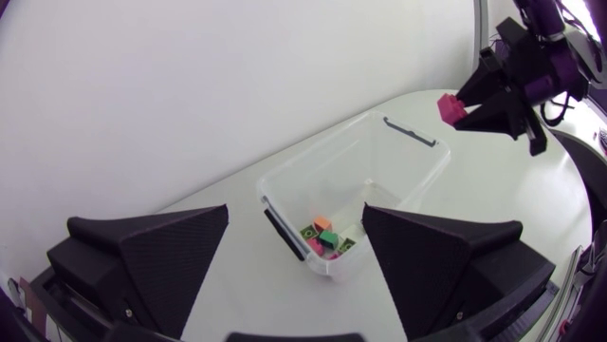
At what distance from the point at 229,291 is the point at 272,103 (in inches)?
19.48

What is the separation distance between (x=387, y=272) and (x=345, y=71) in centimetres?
66.9

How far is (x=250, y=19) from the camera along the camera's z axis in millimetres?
454

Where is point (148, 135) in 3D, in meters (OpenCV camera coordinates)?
(-0.396, -0.053, 0.485)

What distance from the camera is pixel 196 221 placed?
2.89 inches

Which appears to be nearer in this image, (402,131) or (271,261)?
(402,131)

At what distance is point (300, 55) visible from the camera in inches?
22.05

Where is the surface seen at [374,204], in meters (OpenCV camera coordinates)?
(0.177, 0.110, 0.446)

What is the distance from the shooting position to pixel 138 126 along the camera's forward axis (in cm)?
46.0

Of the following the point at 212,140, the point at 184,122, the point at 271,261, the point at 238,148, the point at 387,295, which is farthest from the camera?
the point at 238,148

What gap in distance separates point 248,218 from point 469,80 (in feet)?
1.687

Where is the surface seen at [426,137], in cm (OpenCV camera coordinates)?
(23.2, -3.1, 32.8)

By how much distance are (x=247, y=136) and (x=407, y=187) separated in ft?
1.487

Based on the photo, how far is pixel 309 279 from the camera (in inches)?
13.97

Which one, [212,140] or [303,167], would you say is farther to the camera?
[212,140]

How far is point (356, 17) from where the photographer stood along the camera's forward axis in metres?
0.559

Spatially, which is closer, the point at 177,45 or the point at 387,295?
the point at 387,295

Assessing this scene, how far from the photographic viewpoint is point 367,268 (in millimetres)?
343

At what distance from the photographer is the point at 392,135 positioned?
1.287 ft

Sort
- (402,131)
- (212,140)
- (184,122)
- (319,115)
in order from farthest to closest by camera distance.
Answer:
(319,115) > (212,140) > (184,122) > (402,131)

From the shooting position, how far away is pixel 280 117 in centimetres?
63.8

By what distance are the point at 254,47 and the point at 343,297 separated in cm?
59.1

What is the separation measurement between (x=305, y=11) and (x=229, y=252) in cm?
63.9
